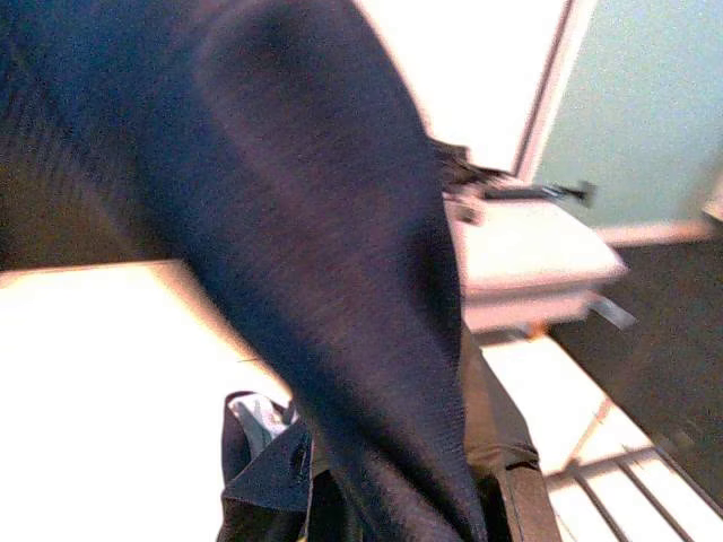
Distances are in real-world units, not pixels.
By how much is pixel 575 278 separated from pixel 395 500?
1.037 m

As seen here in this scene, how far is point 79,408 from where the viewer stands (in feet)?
3.043

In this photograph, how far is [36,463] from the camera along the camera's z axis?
0.843 m

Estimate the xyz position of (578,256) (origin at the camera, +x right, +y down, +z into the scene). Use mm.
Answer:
(475, -21, 990)

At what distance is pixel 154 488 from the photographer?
2.724 feet

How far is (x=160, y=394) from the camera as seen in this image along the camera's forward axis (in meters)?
0.968

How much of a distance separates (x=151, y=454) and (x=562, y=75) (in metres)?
1.336

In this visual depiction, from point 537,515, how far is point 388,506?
2.0 cm

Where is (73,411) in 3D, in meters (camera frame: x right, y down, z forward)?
(-0.577, 0.293, 0.921)

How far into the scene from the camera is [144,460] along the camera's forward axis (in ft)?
2.837

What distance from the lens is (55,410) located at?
91.8 cm

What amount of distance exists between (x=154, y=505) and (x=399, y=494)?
3.048ft

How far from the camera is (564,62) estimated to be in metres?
1.209

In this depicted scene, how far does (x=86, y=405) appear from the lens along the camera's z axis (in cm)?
93.1

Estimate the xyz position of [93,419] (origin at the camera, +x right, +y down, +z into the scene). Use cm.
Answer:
(-53.4, 30.6, 91.3)

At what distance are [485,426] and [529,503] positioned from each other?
0.041ft

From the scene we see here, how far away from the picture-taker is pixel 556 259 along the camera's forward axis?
3.186 feet

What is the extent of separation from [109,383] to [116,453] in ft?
0.544
